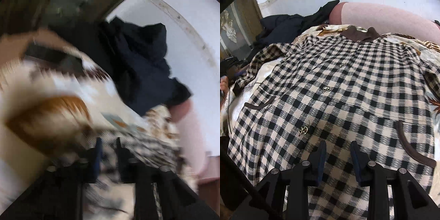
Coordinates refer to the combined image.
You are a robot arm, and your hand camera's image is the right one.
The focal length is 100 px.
the brass buttons at (304, 130) observed depth ... 16.0 centimetres
viewer distance to the brown collar at (353, 34) ... 34.8 centimetres
pixel (392, 146) z-depth ... 12.5 centimetres
lens-to-pixel (304, 35) distance ... 46.7 centimetres
sensor-to-pixel (369, 120) distance ... 15.3 centimetres
lens-to-pixel (257, 167) distance ... 13.6 centimetres
measured depth of pixel (362, 172) ... 6.7 centimetres
distance from the brass buttons at (304, 130) to the brown collar at (353, 34) ... 42.2 centimetres
